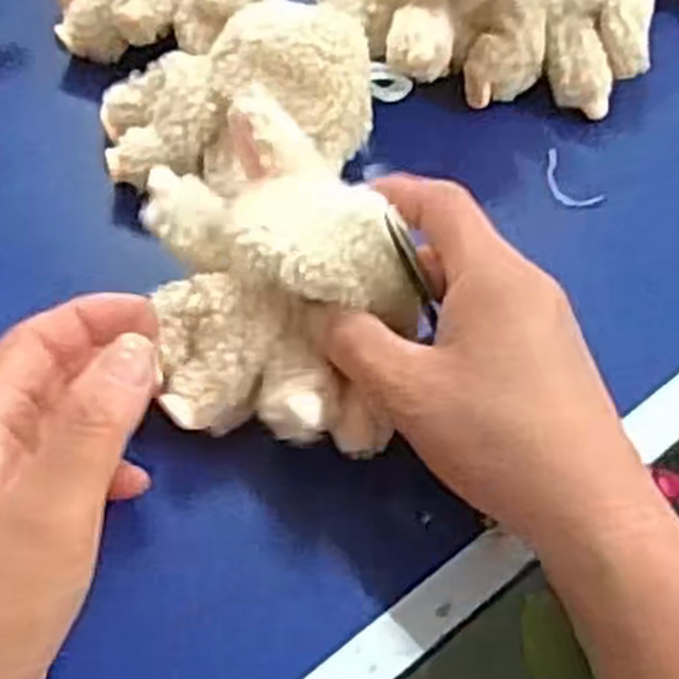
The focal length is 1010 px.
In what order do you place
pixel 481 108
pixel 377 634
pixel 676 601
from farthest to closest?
pixel 481 108
pixel 377 634
pixel 676 601

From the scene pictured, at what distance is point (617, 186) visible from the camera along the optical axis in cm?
46.7

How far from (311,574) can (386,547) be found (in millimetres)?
29

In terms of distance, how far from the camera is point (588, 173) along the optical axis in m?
0.47

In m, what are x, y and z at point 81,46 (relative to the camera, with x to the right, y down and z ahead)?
(-0.124, -0.141, 0.481)

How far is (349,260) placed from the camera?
14.02 inches

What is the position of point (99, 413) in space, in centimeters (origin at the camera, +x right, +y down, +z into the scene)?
(-6.9, 2.1, 28.5)

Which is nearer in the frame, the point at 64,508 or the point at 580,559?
the point at 64,508

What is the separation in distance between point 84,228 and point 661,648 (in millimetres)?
301

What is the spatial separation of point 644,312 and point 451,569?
14.4cm

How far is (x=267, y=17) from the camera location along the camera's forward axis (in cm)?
42.8

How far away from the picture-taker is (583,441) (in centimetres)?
32.0

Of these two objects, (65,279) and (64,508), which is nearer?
(64,508)

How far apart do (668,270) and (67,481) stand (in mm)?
281

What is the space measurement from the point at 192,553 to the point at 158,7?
0.25 metres

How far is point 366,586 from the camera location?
0.37 m

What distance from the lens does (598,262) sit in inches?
17.62

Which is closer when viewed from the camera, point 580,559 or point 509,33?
point 580,559

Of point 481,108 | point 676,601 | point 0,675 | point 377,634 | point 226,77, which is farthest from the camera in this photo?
point 481,108

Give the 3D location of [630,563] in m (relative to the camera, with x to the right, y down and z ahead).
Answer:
(0.086, 0.067, 0.308)

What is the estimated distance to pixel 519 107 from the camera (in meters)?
0.49

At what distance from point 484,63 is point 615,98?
0.221 ft

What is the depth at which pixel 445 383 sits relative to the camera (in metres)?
0.33
